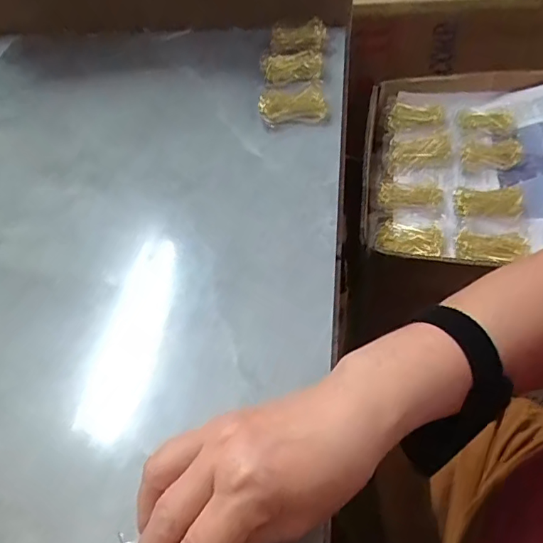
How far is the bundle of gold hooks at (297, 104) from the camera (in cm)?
50.6
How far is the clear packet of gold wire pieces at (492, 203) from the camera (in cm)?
53.4
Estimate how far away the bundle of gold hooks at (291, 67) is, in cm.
56.7
